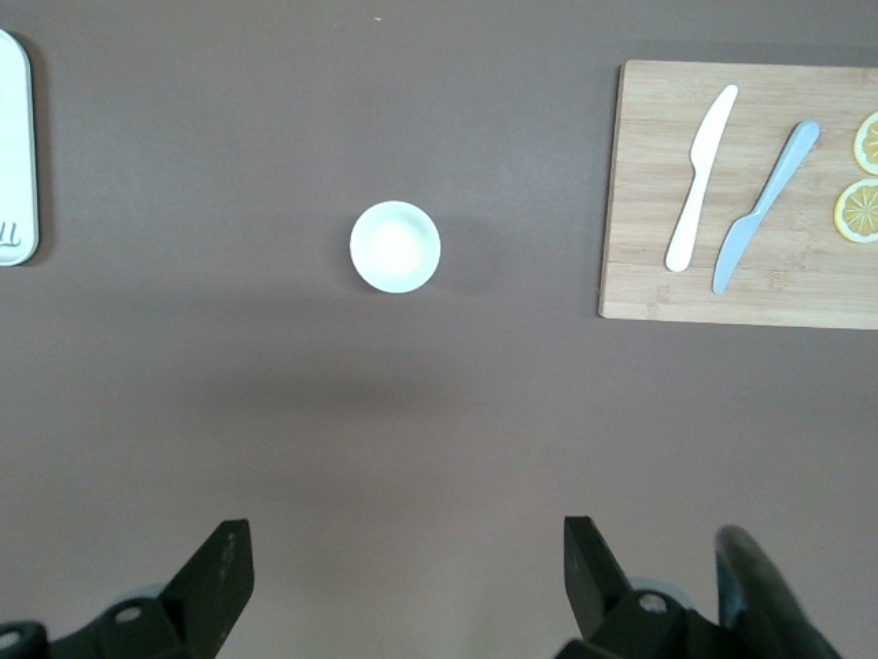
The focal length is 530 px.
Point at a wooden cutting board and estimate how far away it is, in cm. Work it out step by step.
Location: (741, 192)
Edge pixels: (737, 324), (746, 65)
Apparent size = √((746 - 737)² + (324 - 65)²) = 259 px
Physical size ≈ 23.8 cm
Distance from the camera = focal length × physical size / apparent size = 530 × 23.8 / 259 = 48.7 cm
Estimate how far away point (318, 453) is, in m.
0.563
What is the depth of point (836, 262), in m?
0.506
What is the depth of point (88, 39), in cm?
49.4
